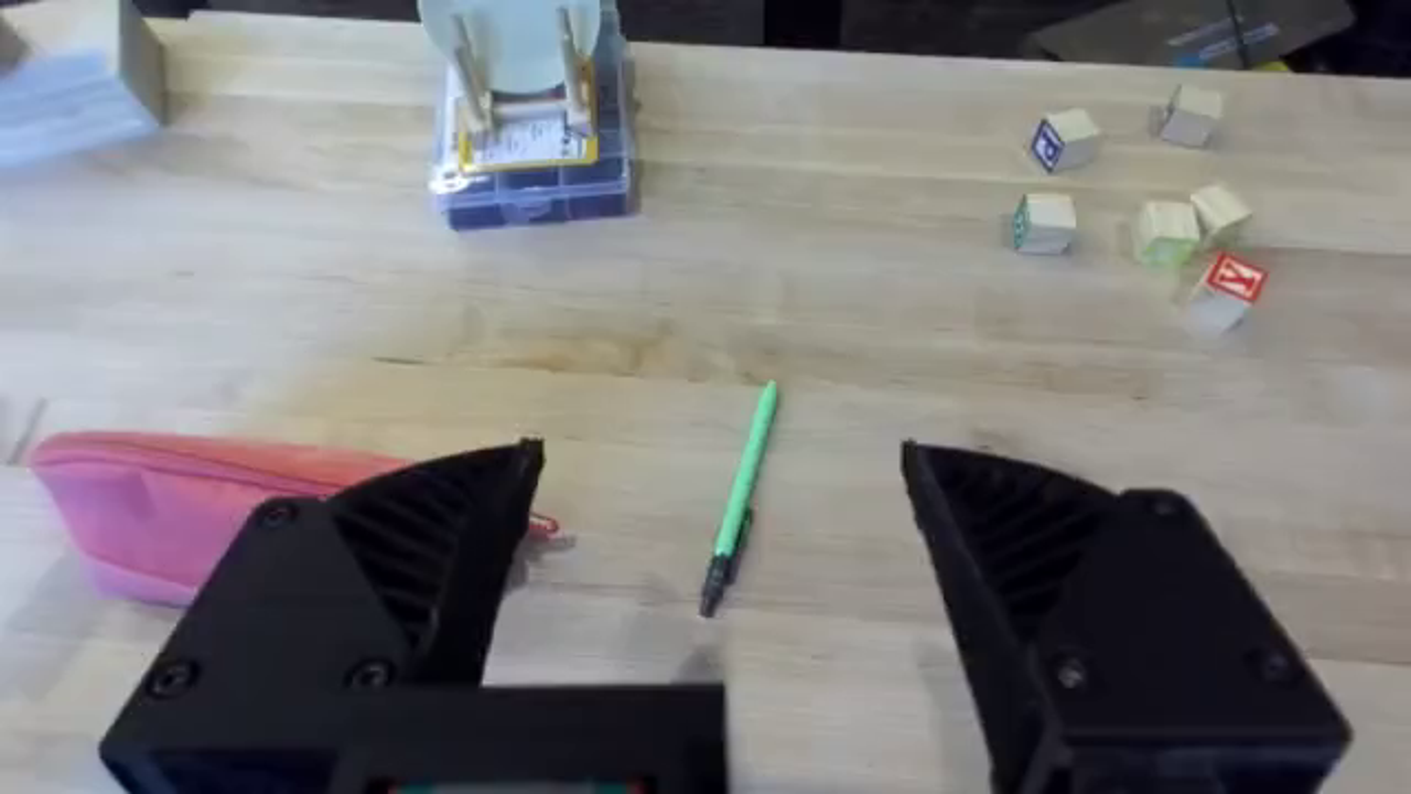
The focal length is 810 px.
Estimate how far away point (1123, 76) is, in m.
0.635
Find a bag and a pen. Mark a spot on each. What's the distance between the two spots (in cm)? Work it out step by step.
Bag: pixel (201, 497), depth ≈ 37.8 cm
Pen: pixel (739, 497), depth ≈ 45.5 cm
Offset in the image plane ≈ 25.5 cm
Depth offset = 45.5 − 37.8 = 7.7 cm
Distance = √(offset in the image plane² + depth offset²) = √(25.5² + 7.7²) = 26.6 cm
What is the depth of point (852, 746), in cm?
39.8
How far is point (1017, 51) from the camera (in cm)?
198.5
